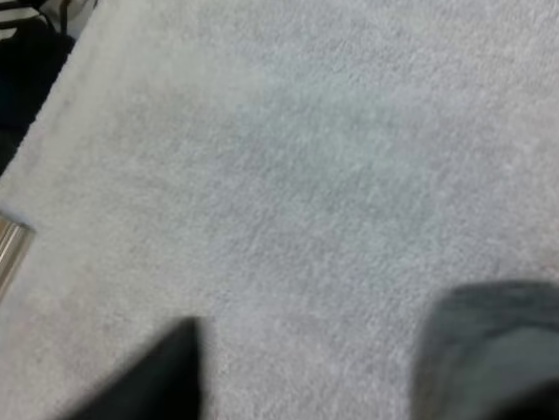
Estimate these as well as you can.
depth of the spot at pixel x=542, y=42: 36.4 cm
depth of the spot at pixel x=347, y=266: 37.4 cm
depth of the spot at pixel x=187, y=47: 52.3 cm
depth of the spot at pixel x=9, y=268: 51.3 cm
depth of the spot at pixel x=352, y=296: 36.4 cm
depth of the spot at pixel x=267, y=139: 44.4 cm
